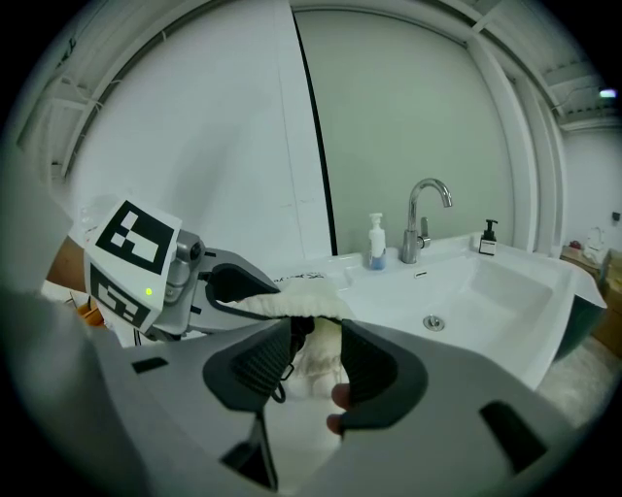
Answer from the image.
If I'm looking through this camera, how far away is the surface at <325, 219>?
47.0 cm.
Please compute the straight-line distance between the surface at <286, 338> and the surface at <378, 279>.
36.5 cm.
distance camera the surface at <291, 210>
46.5 cm.
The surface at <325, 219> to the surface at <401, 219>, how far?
40.7 cm.
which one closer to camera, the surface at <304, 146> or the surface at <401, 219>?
The surface at <304, 146>.
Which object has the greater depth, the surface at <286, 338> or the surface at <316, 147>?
The surface at <316, 147>.
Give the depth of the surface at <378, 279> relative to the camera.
40.0 cm.
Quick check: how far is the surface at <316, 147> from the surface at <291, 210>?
22.1 cm.
